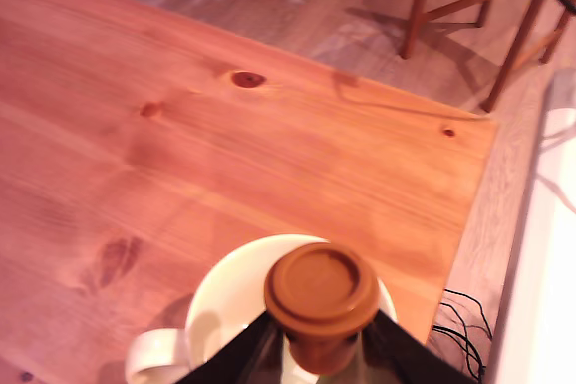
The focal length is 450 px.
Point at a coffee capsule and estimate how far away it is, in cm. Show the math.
Pixel: (320, 308)
Edges: (283, 329), (376, 278)
Apparent size = sqrt((376 - 283)^2 + (329 - 278)^2) = 106 px
Physical size: about 2.6 cm
Distance from the camera = focal length * physical size / apparent size = 450 * 2.6 / 106 = 11.0 cm
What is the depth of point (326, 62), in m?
1.553
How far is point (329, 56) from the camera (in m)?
1.573
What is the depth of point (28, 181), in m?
0.309
